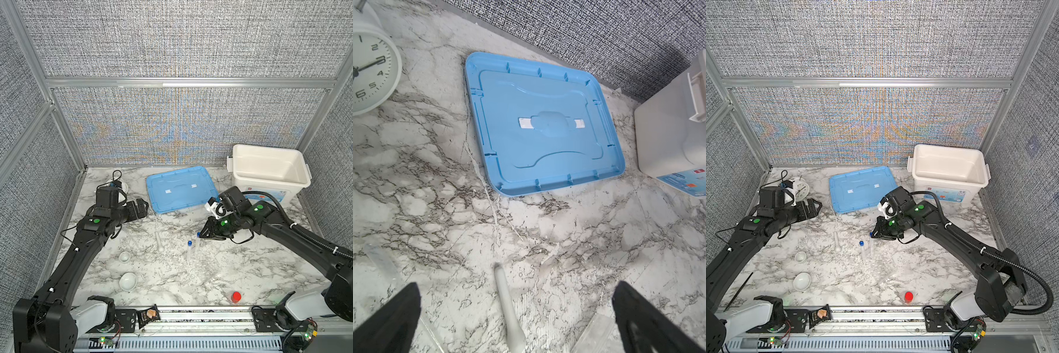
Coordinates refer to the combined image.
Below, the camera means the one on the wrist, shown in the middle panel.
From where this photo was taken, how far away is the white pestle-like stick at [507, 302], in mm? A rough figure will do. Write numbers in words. two hundred fifty-nine millimetres
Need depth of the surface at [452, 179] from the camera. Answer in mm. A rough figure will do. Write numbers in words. two hundred seventy-six millimetres
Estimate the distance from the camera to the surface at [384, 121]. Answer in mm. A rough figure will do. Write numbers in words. two hundred fifty millimetres
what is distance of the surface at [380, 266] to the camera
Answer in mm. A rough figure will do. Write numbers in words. two hundred six millimetres
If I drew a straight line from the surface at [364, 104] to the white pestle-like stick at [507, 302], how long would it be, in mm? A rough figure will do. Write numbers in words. two hundred ninety-eight millimetres
